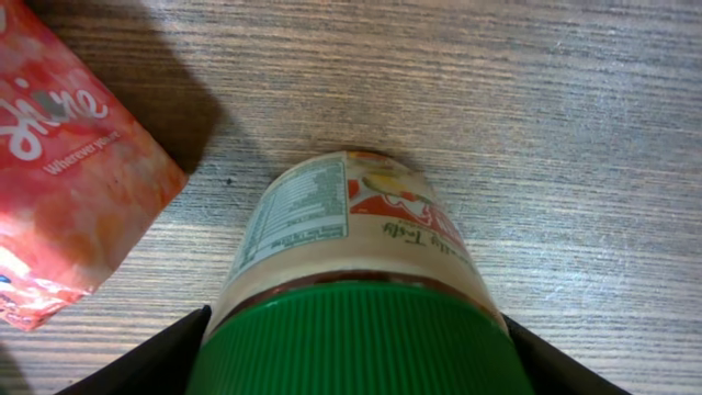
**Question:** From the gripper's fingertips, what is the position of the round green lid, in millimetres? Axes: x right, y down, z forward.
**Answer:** (3, -12, -38)

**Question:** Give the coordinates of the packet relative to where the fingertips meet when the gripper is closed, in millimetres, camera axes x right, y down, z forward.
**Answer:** (-55, -39, -18)

